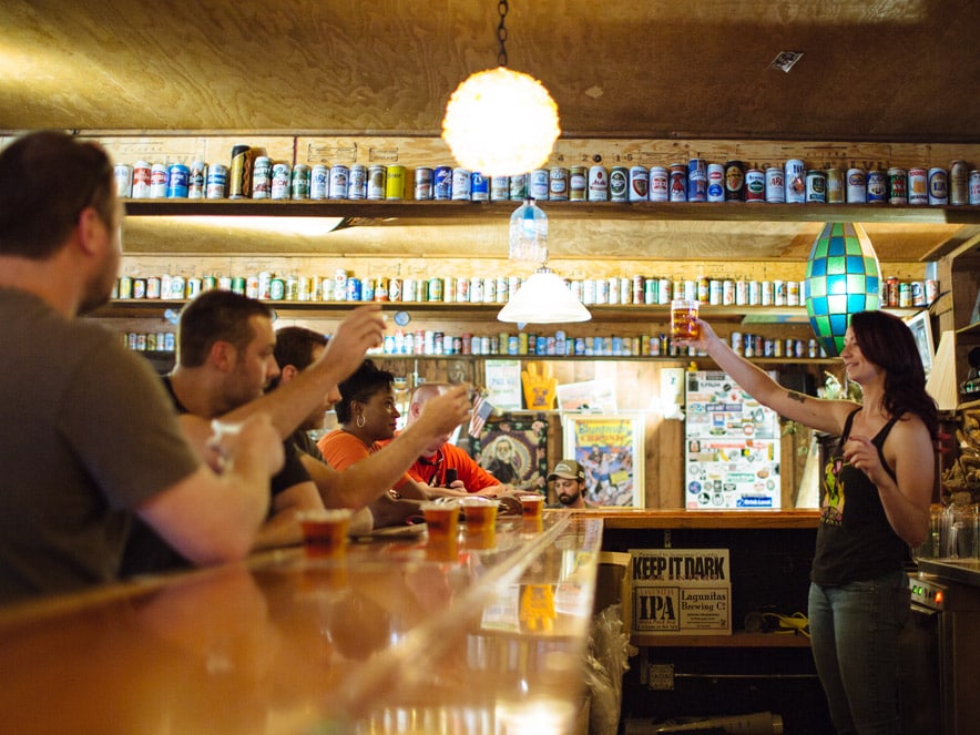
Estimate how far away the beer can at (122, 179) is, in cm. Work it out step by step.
Edges: (123, 164), (123, 198)
Physical size ≈ 19.1 cm
Size in pixels = 198 − 164 = 34 px
Focal length ≈ 880 px
Distance = focal length × physical size / size in pixels = 880 × 19.1 / 34 = 494.4 cm
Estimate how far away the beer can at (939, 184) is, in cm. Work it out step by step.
Edges: (937, 167), (938, 205)
Physical size ≈ 20.3 cm
Size in pixels = √((938 − 937)² + (205 − 167)²) = 38 px
Distance = focal length × physical size / size in pixels = 880 × 20.3 / 38 = 470.1 cm
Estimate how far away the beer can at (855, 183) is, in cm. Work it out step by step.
Edges: (856, 167), (857, 203)
Physical size ≈ 19.2 cm
Size in pixels = √((857 − 856)² + (203 − 167)²) = 36 px
Distance = focal length × physical size / size in pixels = 880 × 19.2 / 36 = 469.3 cm
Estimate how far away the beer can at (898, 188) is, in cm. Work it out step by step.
Edges: (897, 167), (898, 205)
Physical size ≈ 20.1 cm
Size in pixels = √((898 − 897)² + (205 − 167)²) = 38 px
Distance = focal length × physical size / size in pixels = 880 × 20.1 / 38 = 465.5 cm
